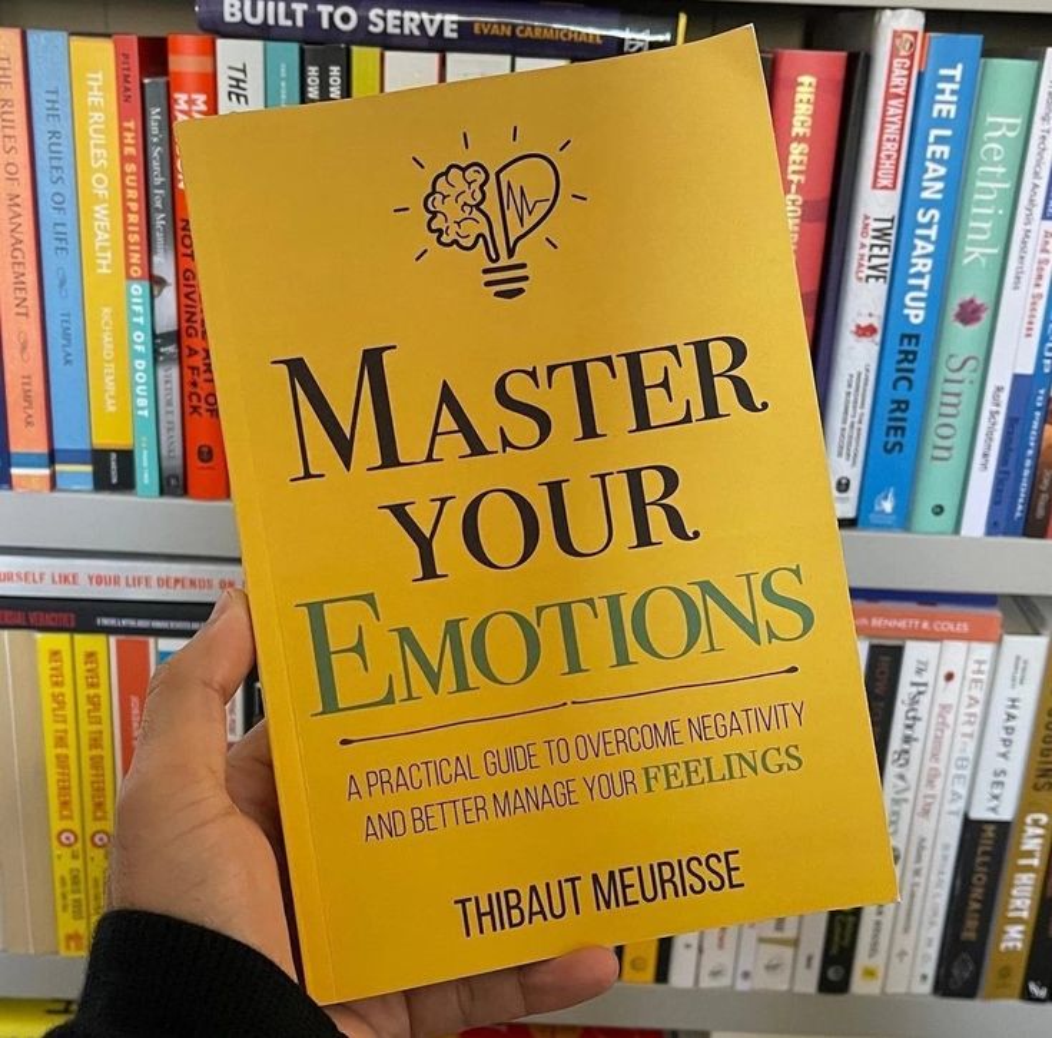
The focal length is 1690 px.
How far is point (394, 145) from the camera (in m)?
0.49
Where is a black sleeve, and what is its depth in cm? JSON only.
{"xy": [186, 985], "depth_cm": 51.4}
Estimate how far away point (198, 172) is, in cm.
48.3
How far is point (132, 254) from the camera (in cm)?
61.6
